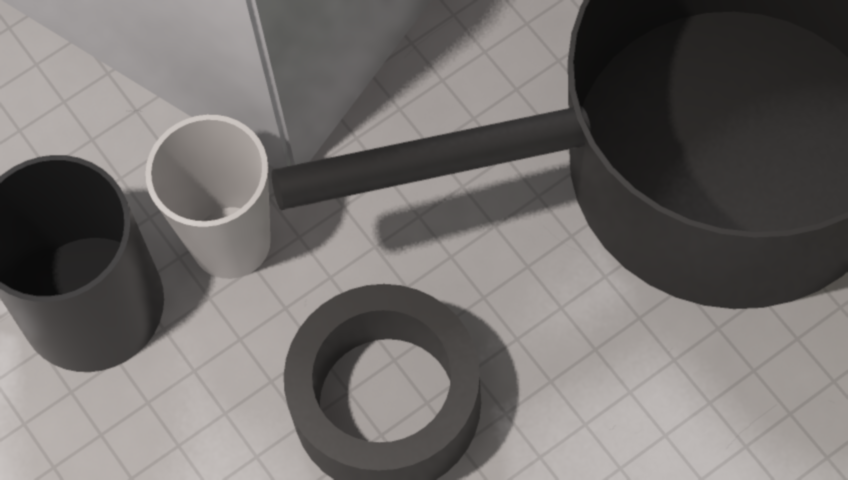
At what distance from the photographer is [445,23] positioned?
128.2cm

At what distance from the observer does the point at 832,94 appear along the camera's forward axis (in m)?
1.248

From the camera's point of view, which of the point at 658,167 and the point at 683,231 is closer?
the point at 683,231

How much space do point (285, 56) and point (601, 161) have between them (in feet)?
0.584

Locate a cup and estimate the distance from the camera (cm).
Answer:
[211,188], 121.4 cm

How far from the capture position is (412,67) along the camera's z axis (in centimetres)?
127.1

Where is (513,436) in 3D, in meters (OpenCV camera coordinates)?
(0.050, 0.110, 1.180)

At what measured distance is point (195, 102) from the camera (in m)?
1.237

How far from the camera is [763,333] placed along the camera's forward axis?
1.197 metres

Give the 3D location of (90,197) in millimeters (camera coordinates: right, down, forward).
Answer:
(-187, -24, 1175)

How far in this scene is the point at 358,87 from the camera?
1.256 meters

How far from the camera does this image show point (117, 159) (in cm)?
125.7

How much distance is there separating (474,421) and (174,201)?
8.26 inches

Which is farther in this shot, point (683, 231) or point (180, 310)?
point (180, 310)

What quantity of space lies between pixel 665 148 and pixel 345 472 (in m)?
0.276

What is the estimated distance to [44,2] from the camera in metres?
1.252

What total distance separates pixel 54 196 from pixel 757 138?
1.345 ft

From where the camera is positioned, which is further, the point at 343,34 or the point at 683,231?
the point at 343,34
